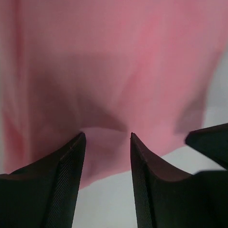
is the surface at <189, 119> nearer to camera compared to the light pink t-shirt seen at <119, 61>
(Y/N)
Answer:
N
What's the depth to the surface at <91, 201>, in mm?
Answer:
The surface at <91, 201> sits about 222 mm away.
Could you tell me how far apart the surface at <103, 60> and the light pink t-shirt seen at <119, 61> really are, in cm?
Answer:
They're about 1.5 cm apart.
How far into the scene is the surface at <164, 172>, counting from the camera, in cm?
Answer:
I'd say 7.5 cm.
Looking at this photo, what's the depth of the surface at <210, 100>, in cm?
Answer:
30.5 cm or so.
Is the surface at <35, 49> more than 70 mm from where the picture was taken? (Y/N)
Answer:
Y
